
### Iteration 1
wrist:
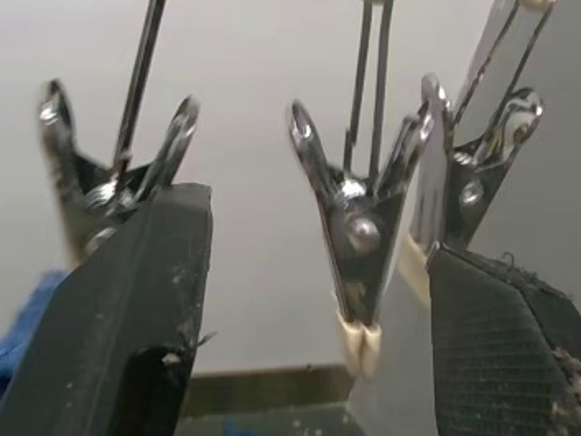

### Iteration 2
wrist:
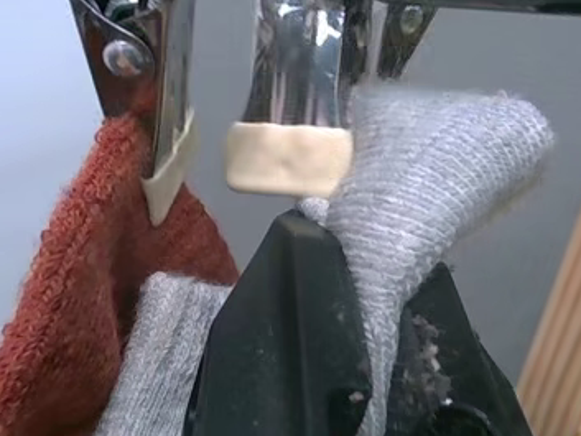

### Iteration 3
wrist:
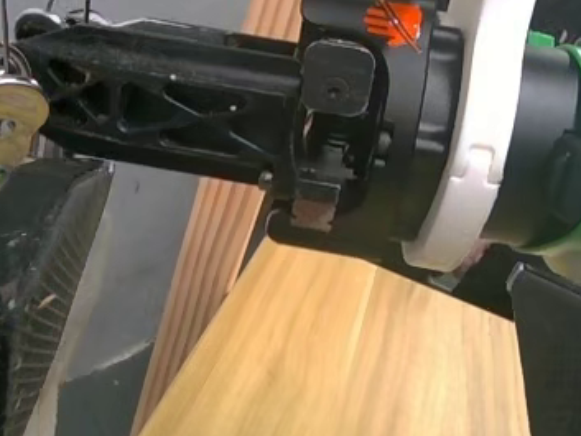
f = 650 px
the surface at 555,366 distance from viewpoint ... 0.09 m
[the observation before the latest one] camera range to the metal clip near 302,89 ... 0.10 m
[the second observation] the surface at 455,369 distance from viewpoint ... 0.07 m
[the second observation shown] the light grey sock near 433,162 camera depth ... 0.08 m
